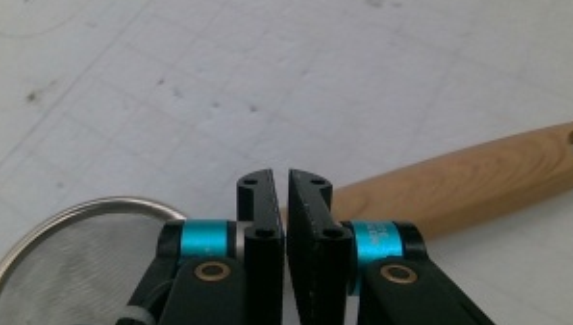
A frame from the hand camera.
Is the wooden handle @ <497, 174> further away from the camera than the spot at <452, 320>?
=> Yes.
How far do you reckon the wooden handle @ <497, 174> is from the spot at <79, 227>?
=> Around 5.2 inches.
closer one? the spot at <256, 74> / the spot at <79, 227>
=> The spot at <79, 227> is nearer the lens.
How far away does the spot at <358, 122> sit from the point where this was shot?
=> Around 6.1 inches.
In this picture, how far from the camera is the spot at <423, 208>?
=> Roughly 4.8 inches from the viewpoint.
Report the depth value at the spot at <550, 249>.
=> Roughly 5.3 inches from the viewpoint.
